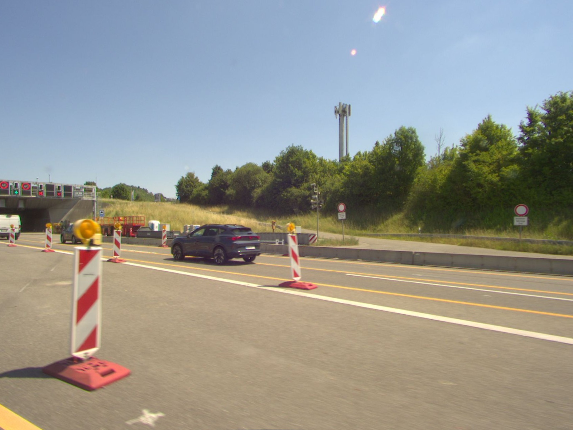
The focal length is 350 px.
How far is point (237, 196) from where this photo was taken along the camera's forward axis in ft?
250

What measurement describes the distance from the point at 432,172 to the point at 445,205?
606 centimetres

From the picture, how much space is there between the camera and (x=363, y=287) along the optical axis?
28.8 ft

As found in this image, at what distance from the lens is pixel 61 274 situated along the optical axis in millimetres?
9992

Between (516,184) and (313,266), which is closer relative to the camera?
(313,266)

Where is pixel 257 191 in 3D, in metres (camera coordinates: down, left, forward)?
(-4.15, 5.56, 66.24)

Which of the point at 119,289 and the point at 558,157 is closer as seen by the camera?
the point at 119,289

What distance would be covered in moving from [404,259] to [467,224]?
22.0 meters

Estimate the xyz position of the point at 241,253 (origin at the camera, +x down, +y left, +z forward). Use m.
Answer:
(1.36, 1.67, 12.76)

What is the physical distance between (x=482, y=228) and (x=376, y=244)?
9385mm

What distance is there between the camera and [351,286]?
8.85m

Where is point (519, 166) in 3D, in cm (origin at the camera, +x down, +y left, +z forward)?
(-420, -2088, 3300)

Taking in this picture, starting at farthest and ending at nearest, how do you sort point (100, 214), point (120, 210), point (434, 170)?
1. point (120, 210)
2. point (100, 214)
3. point (434, 170)

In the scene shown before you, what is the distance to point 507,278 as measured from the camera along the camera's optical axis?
11043 millimetres

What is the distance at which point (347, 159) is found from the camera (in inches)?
2394

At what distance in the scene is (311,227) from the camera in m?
46.9

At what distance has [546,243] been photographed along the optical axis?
73.3 ft

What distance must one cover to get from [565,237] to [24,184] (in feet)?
241

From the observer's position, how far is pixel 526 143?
33.2m

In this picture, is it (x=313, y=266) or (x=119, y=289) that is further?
(x=313, y=266)

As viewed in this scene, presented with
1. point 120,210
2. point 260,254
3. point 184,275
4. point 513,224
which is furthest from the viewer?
point 120,210

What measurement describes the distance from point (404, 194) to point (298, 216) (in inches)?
610

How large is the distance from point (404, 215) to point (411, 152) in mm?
8377
